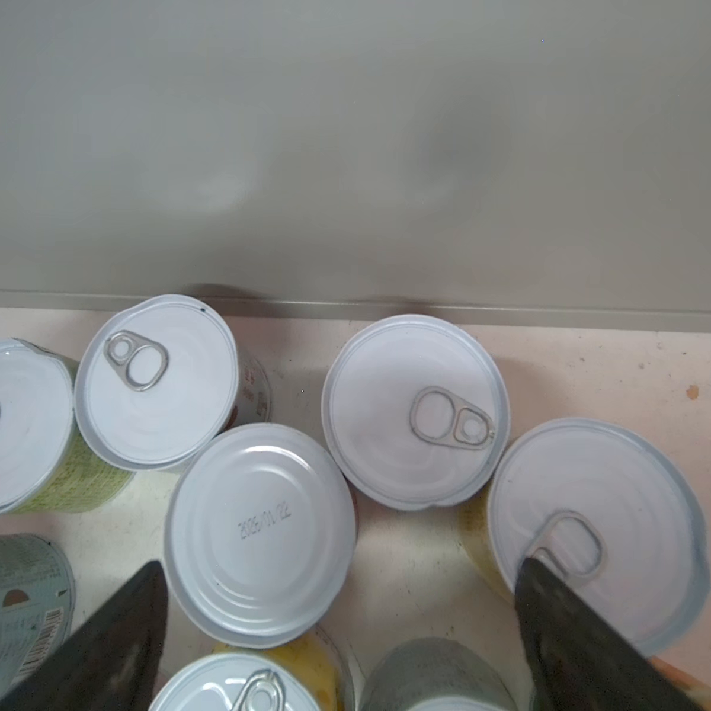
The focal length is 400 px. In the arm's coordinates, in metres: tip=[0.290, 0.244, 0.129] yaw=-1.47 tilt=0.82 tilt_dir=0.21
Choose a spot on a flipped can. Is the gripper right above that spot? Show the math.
Flipped can: pixel (4, 455)
Spot straight below the gripper: (349, 555)
Offset right in the image ≈ -0.152 m
Offset up in the image ≈ 0.037 m
Image right, in the arm's axes = (cos(yaw), sin(yaw)) = (cos(-1.47), sin(-1.47)) = (0.101, -0.995)
Image up, in the arm's axes = (-sin(yaw), cos(yaw)) = (0.995, 0.101)
Move = offset right × image right + offset up × image up = -0.152 × (0.101, -0.995) + 0.037 × (0.995, 0.101) = (0.021, 0.155) m
Target = tip + move = (0.290, 0.244) + (0.021, 0.155) = (0.311, 0.399) m
Length of the move = √(0.021² + 0.155²) = 0.156 m
Lined up (within 0.02 m)? 0.156 ≥ 0.02, so no
